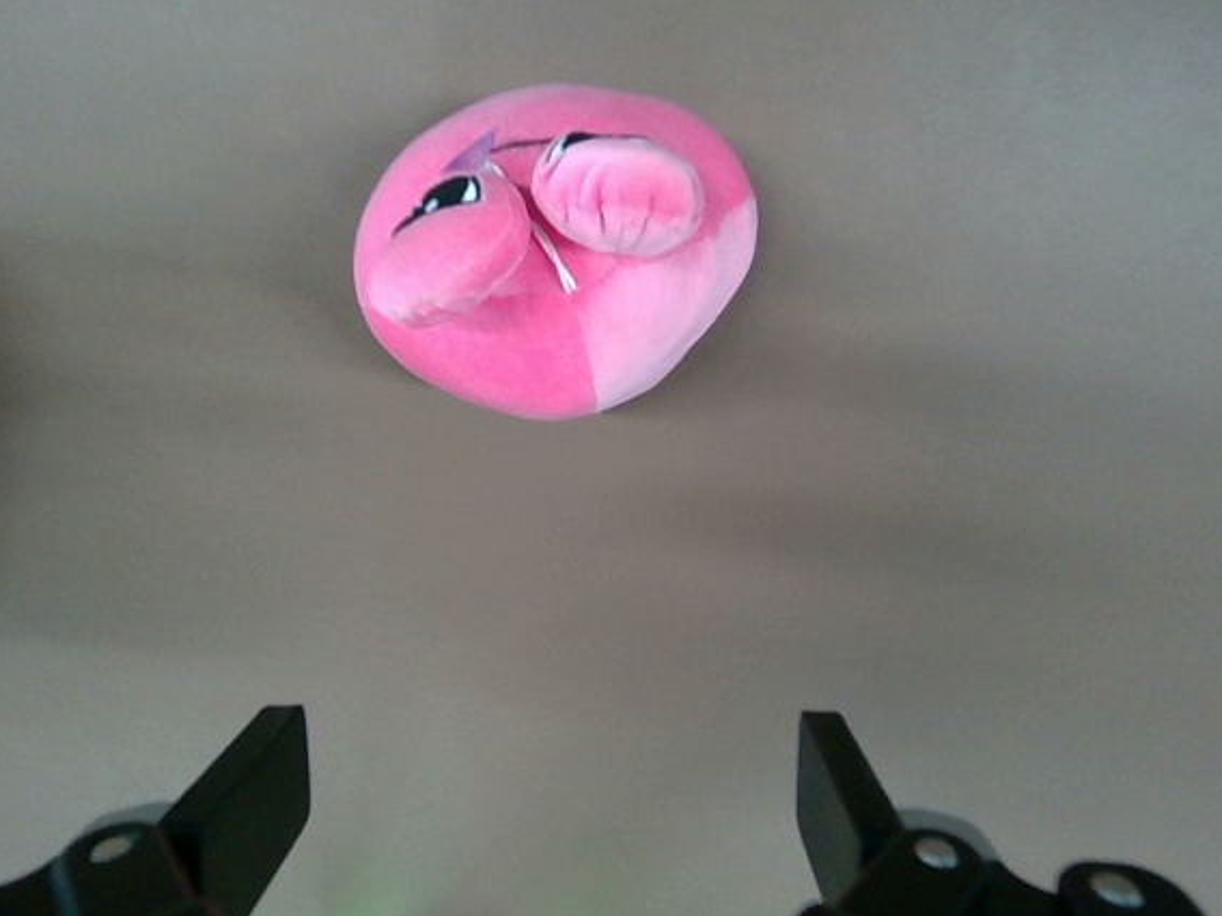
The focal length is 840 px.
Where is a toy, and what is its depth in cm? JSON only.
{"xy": [557, 240], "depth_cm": 29.7}
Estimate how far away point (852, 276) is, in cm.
46.0
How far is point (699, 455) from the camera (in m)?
0.495
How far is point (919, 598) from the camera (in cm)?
53.2
